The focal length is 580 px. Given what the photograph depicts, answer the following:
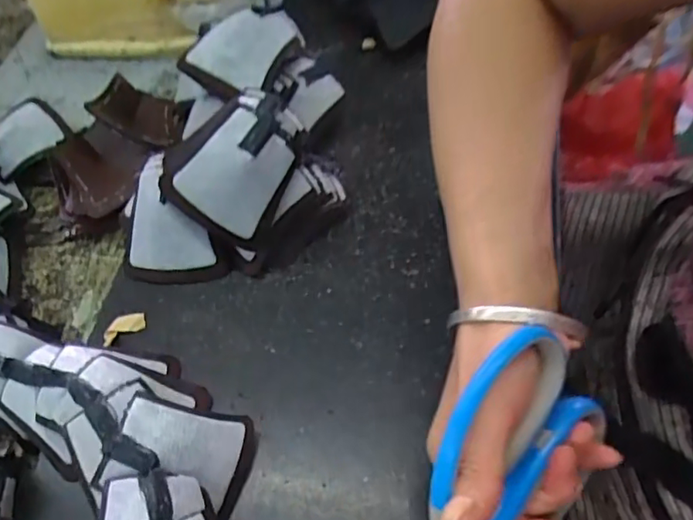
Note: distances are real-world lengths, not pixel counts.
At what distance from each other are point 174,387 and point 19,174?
0.288 meters

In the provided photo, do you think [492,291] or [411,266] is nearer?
[492,291]

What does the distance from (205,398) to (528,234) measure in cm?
20.3

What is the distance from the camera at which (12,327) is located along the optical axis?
14.19 inches

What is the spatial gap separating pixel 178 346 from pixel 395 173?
0.213m

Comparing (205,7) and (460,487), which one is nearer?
(460,487)

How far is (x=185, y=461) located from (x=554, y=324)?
190mm

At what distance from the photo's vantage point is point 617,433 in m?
0.399

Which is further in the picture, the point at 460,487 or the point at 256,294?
the point at 256,294

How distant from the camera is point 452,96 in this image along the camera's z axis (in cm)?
34.0

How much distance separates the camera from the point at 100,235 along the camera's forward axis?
0.464 m

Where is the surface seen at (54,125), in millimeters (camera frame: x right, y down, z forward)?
(-262, -120, 501)

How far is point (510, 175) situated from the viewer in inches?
12.18

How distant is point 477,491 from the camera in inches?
8.75

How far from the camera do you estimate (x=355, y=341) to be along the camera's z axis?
37.5cm

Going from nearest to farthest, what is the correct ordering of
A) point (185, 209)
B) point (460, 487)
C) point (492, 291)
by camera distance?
1. point (460, 487)
2. point (492, 291)
3. point (185, 209)

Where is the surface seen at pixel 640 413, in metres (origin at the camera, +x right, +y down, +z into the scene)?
(0.185, 0.101, 0.397)

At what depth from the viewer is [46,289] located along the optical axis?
436 millimetres

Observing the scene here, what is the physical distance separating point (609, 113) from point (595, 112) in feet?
0.064

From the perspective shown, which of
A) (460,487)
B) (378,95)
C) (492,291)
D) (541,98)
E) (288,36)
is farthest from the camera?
(378,95)

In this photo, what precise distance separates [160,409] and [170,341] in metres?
0.089

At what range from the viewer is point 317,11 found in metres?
0.602

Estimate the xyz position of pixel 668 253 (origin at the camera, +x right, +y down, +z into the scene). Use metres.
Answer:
(0.208, -0.001, 0.422)
